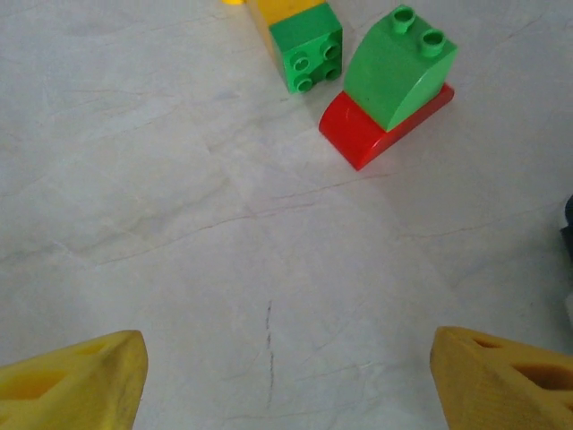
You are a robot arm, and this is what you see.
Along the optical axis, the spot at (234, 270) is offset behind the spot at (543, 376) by 9.9cm.
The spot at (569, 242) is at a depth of 14.1cm.
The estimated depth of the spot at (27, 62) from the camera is 23.4cm.
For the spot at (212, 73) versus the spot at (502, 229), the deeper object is the spot at (212, 73).
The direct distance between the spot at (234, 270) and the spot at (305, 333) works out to 4.5cm.
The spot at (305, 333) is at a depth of 15.7cm.
